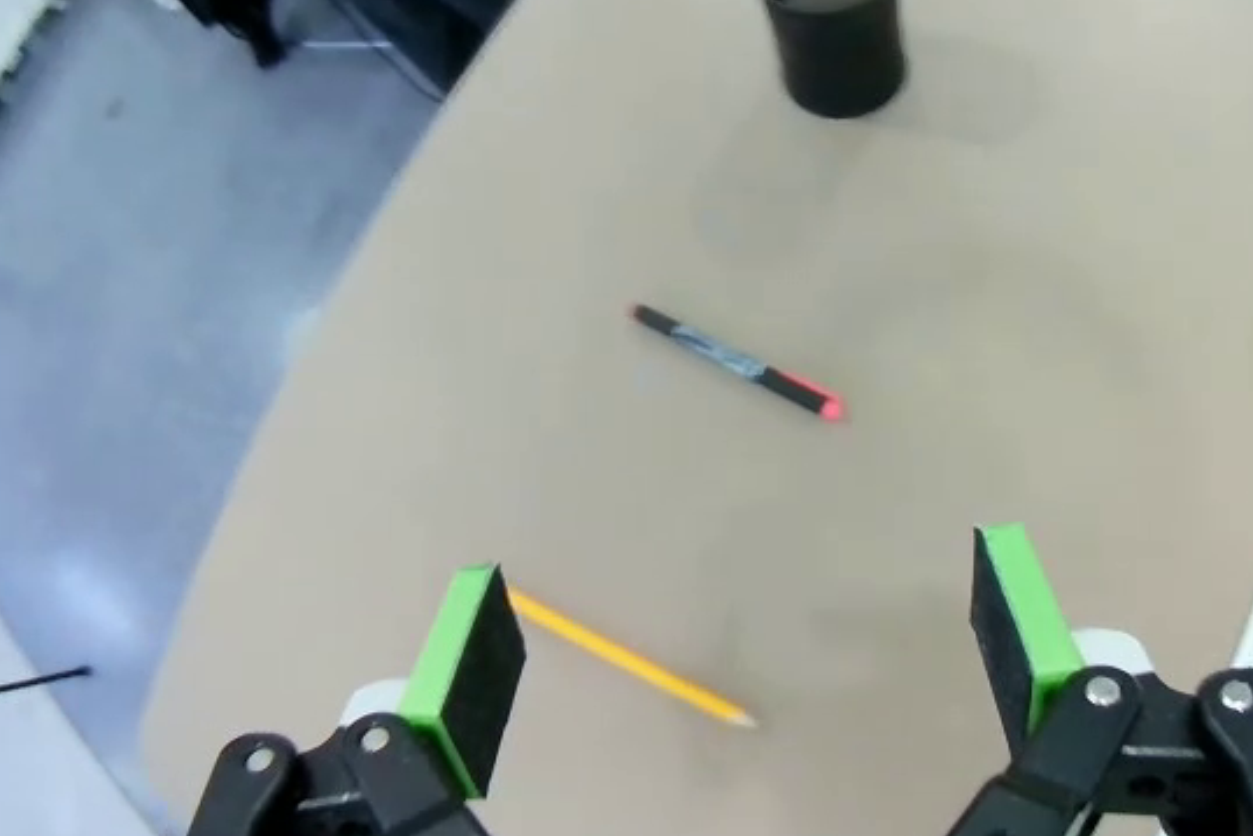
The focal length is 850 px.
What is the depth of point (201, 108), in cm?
213.2
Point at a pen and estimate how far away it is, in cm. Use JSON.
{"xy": [802, 392], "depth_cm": 45.0}
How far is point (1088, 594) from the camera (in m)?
0.39
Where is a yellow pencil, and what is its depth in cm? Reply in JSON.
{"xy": [683, 688], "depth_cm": 41.0}
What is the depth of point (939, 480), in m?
0.43
